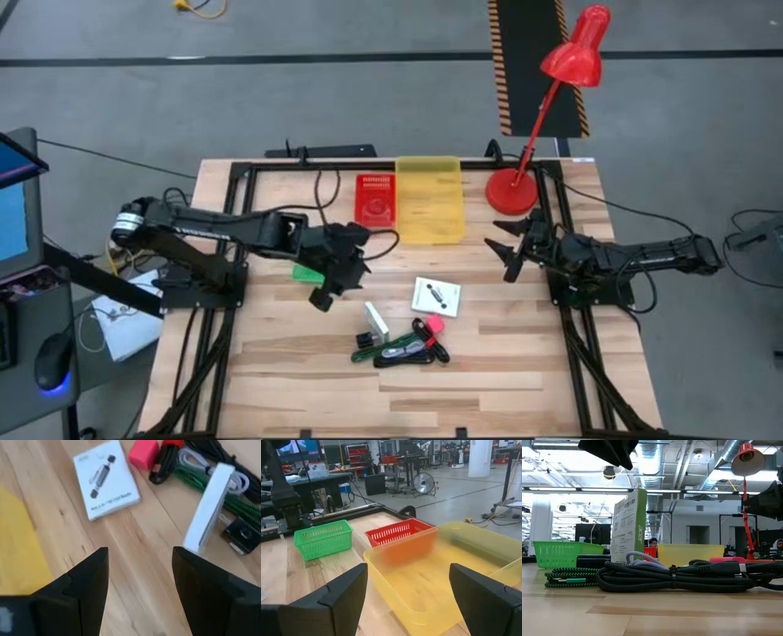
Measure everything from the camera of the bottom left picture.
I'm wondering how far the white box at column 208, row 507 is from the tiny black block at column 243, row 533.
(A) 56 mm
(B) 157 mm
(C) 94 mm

(C) 94 mm

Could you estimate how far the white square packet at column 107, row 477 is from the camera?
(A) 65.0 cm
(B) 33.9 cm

(B) 33.9 cm

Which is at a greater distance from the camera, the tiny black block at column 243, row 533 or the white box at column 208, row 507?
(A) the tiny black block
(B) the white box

(A) the tiny black block

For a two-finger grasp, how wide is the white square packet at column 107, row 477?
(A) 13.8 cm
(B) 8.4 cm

(B) 8.4 cm

